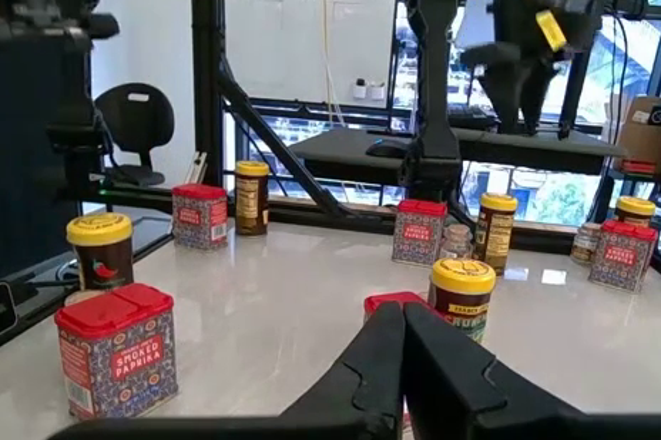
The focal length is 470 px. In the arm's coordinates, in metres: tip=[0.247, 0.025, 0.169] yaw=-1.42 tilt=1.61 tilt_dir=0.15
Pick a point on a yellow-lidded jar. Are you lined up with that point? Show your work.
Yellow-lidded jar: pixel (462, 281)
Where the gripper would land if lowered straight down: below the picture
Gap right in the picture: about 0.073 m
Gap up in the picture: about 0.219 m
Picture right, in the arm's axes = (cos(yaw), sin(yaw)) = (cos(-1.42), sin(-1.42)) = (0.150, -0.989)
Picture up, in the arm's axes = (-sin(yaw), cos(yaw)) = (0.989, 0.150)
Move = gap right * picture right + gap up * picture up = 0.073 * (0.150, -0.989) + 0.219 * (0.989, 0.150) = (0.228, -0.039) m
New position = tip + move = (0.247, 0.025) + (0.228, -0.039) = (0.475, -0.014) m
Distance to move = sqrt(0.228^2 + (-0.039)^2) = 0.231 m
Lined up (within 0.02 m)? 0.231 >= 0.02, so no
